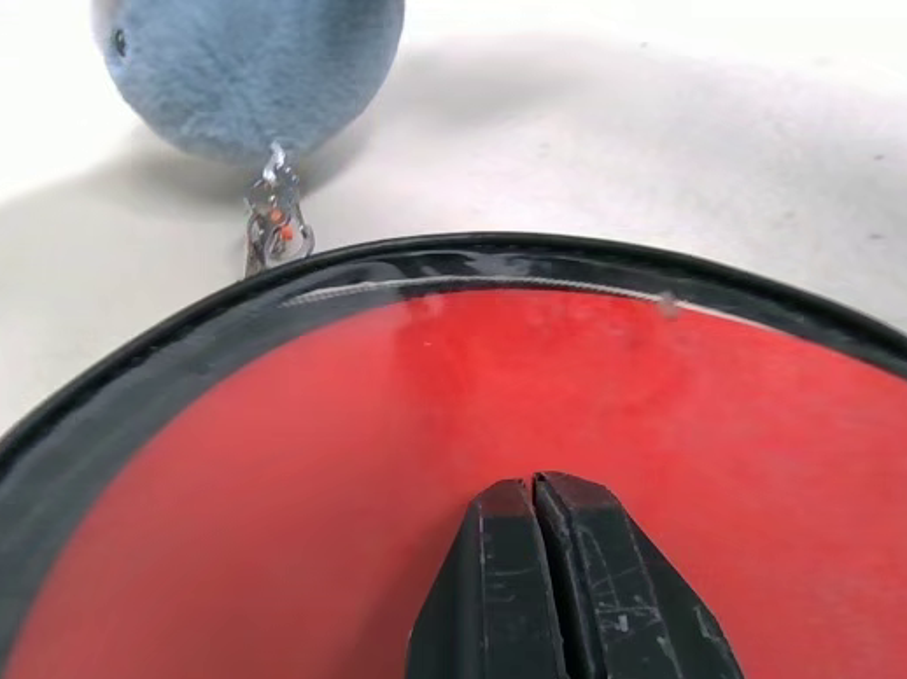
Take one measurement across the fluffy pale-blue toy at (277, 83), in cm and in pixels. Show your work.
Physical size ≈ 6.4 cm
Opposite edges: (116, 83), (382, 83)
Size in the image = 382 - 116 = 266 px
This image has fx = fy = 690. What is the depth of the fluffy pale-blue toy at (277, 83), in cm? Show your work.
Distance = focal length × physical size / size in the image = 690 × 6.4 / 266 = 16.6 cm
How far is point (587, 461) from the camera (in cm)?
11.5
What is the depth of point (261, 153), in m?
0.172
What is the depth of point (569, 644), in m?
0.066
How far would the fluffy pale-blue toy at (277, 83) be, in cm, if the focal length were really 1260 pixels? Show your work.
Distance = focal length × physical size / size in the image = 1260 × 6.4 / 266 = 30.3 cm
